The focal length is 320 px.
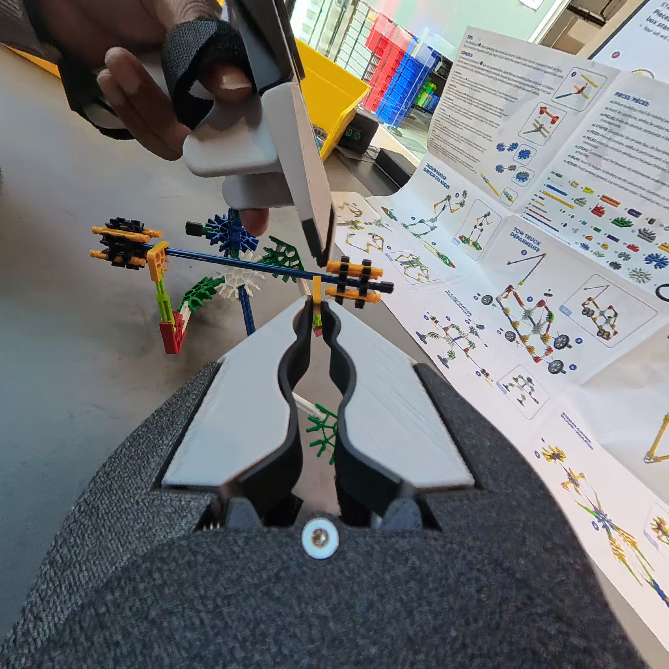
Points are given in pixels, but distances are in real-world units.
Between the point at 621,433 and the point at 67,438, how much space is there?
1.541 ft

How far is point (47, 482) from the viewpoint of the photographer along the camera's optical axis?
0.127 m

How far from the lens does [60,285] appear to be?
18.2 cm

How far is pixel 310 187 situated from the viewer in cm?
13.2

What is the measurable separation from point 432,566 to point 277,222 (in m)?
0.337

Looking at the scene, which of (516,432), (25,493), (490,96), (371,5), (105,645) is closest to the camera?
(105,645)

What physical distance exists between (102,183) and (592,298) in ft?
1.617

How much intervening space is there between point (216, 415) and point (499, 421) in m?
0.291

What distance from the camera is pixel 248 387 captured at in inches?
3.40

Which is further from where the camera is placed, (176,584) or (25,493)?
(25,493)

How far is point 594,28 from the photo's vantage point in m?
3.927

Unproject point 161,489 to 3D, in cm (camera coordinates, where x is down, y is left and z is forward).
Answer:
(3.1, 3.5, 6.1)

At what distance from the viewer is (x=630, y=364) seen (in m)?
0.346

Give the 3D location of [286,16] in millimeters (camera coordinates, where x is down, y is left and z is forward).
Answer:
(-156, 24, 154)

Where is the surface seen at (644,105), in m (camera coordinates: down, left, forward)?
(-0.211, -0.284, 0.307)

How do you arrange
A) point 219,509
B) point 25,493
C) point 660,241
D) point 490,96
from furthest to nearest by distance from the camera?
point 490,96 > point 660,241 > point 25,493 > point 219,509

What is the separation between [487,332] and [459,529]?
1.234 ft

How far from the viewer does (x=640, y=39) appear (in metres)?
0.343

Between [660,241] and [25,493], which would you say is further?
[660,241]

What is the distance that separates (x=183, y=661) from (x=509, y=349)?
0.421 m

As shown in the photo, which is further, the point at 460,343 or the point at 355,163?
the point at 355,163

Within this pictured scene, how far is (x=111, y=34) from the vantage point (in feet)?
0.499

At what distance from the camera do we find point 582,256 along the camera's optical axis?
361 mm
